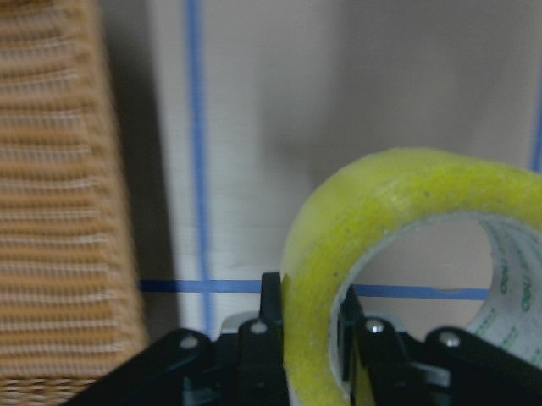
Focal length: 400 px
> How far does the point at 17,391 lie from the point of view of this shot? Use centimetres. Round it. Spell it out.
Thirty centimetres
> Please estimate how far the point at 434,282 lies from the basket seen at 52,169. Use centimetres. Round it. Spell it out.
Twenty-nine centimetres
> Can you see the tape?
Yep
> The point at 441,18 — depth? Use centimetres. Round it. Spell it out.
Twenty-six centimetres
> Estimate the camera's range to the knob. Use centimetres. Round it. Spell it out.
Not in view
